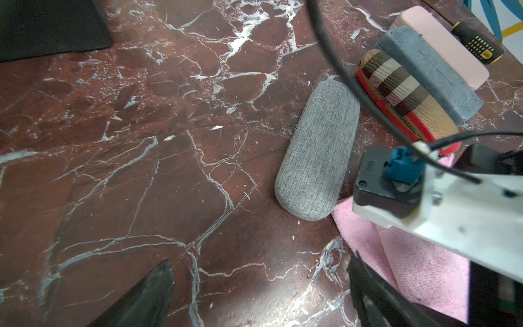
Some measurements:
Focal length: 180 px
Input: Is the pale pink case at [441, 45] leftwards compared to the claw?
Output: Nope.
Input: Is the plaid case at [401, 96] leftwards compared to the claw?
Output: Nope.
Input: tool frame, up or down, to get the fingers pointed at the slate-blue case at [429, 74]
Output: It's up.
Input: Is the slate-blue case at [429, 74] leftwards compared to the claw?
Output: Nope.
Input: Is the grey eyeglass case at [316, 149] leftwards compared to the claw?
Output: Nope.
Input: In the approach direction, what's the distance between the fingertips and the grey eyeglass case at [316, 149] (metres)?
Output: Roughly 0.106 metres.
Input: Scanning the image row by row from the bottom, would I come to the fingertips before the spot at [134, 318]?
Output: Nope.
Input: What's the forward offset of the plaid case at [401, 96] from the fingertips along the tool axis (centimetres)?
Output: 17.9 centimetres from the fingertips.
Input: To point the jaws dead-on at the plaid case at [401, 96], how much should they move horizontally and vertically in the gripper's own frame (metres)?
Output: Move 0.178 metres to the right and 0.053 metres up.
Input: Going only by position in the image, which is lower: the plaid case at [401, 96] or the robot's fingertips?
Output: The robot's fingertips are lower in the image.
